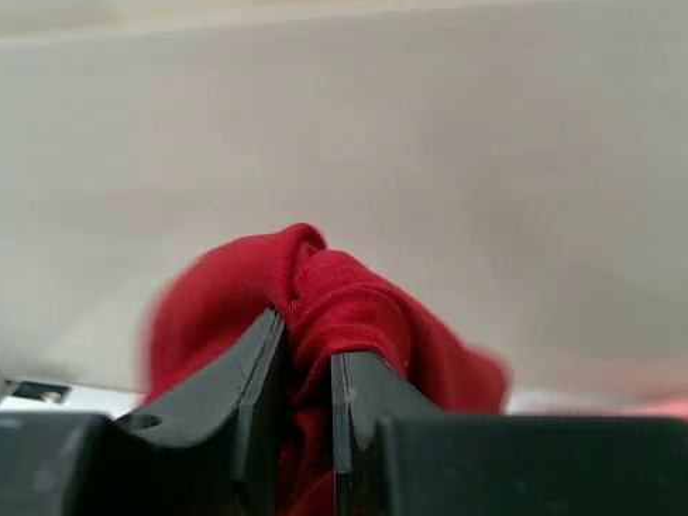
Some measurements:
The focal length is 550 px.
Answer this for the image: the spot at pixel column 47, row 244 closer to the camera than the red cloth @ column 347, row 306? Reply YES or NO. NO
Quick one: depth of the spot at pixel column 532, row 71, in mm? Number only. 429
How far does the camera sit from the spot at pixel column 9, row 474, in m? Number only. 0.031
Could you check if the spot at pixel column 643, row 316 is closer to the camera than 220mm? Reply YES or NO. NO
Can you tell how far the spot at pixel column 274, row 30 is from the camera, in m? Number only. 0.457
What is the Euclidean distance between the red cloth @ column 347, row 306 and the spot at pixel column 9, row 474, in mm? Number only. 108
